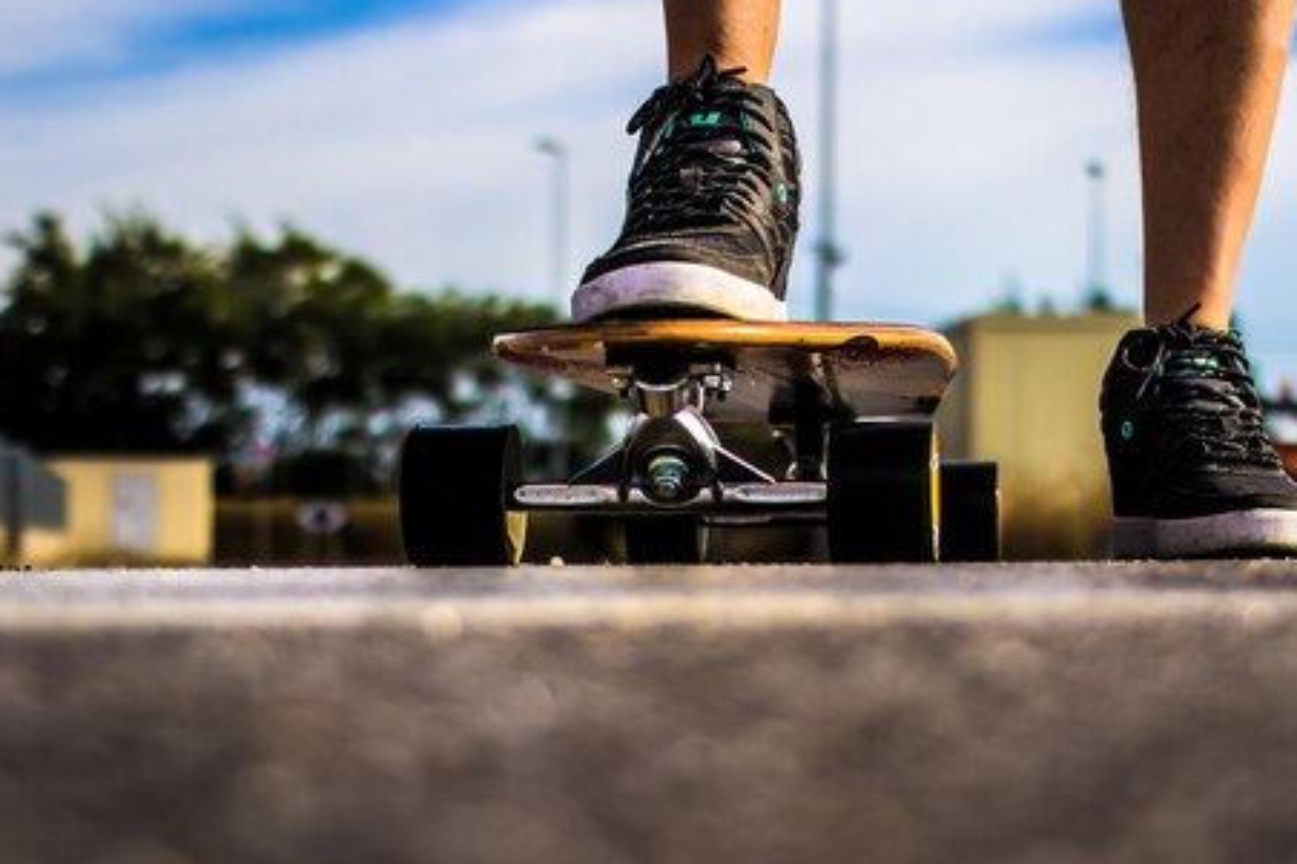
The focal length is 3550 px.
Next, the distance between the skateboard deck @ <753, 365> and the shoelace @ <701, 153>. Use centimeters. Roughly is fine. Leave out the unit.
14

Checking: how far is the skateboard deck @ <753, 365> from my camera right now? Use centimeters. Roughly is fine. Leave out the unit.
177

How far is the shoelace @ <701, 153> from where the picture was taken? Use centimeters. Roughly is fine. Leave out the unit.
168

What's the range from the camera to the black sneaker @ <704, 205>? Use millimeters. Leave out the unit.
1667

